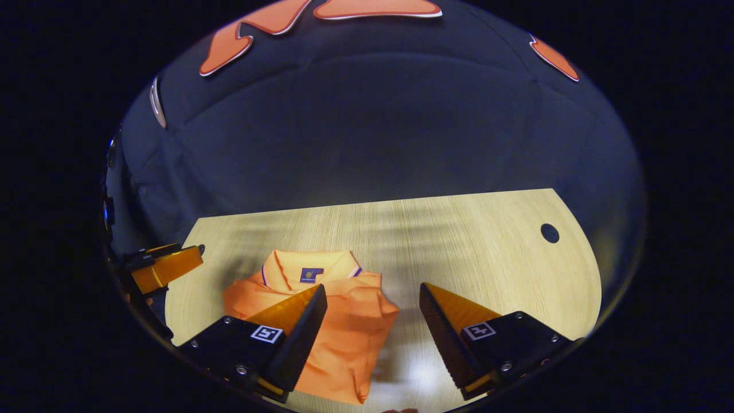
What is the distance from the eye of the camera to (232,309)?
0.200 meters

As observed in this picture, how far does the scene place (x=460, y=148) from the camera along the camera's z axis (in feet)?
0.840

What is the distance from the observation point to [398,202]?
36.3cm

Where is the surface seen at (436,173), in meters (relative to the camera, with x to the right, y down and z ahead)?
(0.121, -0.076, 0.306)

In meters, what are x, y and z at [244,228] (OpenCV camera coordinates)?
(-0.300, 0.047, 0.373)

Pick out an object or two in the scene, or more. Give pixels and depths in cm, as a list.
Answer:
- shirt (338,321): 19.4 cm
- table (487,252): 24.2 cm

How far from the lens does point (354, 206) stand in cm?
37.5

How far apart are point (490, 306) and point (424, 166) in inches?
10.63

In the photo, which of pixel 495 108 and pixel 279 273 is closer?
pixel 495 108

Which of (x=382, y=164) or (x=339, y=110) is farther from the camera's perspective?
(x=382, y=164)

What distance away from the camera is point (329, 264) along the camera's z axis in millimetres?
266

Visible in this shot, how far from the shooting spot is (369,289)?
22.7 centimetres

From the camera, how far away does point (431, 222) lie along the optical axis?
311 mm

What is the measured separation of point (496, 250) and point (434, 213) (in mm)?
139

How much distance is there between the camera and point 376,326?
187 millimetres

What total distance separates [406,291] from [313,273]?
0.140m

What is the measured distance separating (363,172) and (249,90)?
0.251 meters
